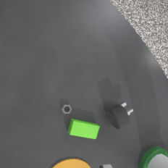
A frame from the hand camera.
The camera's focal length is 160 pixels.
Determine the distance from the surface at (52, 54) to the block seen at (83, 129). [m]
around 0.149 m
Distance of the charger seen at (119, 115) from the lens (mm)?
around 286 mm
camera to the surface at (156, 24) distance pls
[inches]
around 46.7 in
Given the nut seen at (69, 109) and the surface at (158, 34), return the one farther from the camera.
the surface at (158, 34)
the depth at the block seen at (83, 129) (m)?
around 0.292 m
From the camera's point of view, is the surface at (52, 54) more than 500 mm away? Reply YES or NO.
NO
